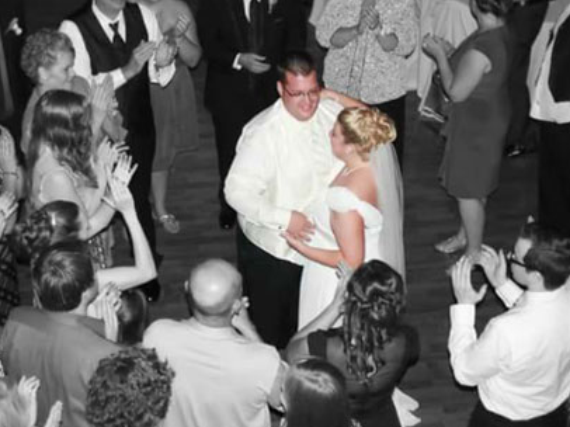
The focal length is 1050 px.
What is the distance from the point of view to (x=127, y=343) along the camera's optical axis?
3.59m

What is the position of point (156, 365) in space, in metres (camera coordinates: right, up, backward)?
(-0.33, -0.40, -2.73)

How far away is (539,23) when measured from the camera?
220 inches

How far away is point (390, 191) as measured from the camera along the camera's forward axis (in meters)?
3.99

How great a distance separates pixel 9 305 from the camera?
13.8 feet

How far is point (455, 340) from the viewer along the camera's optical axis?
11.0ft

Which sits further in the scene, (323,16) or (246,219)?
(323,16)

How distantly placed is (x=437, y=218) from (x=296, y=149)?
195cm

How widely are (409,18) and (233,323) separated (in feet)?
6.50

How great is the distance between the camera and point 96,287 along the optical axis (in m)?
3.10

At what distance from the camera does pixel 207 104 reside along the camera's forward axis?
5.19 metres

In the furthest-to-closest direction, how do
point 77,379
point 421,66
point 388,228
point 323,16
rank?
point 421,66
point 323,16
point 388,228
point 77,379

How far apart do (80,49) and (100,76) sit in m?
0.15

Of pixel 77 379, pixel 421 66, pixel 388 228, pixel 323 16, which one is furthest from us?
pixel 421 66

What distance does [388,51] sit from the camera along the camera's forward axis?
192 inches

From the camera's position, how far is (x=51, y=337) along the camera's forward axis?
2.98 meters

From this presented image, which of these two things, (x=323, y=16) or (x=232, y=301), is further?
(x=323, y=16)

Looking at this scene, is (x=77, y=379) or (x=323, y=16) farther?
(x=323, y=16)

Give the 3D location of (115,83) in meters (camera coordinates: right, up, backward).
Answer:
(-0.74, 0.57, -4.56)

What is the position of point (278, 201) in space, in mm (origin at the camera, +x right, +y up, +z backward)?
(-25, 45, -3954)

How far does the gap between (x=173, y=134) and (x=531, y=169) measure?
220cm

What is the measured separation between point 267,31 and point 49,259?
225cm

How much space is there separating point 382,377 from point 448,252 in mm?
2319
